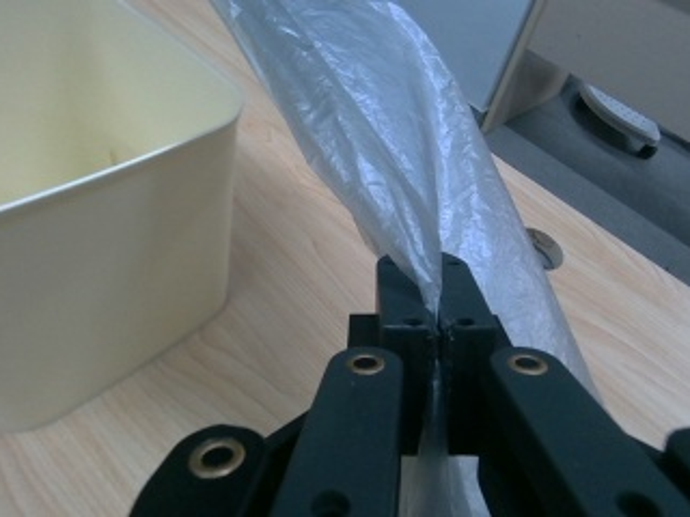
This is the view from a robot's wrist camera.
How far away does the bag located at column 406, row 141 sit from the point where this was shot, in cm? roughly 12.5 centimetres
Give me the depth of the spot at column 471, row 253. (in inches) roughly 4.5 inches
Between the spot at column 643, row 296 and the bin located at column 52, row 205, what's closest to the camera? the bin located at column 52, row 205
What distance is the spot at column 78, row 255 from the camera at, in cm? roughly 18.3 centimetres
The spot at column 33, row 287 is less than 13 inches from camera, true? yes
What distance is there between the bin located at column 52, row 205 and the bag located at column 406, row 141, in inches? roughly 4.6 inches
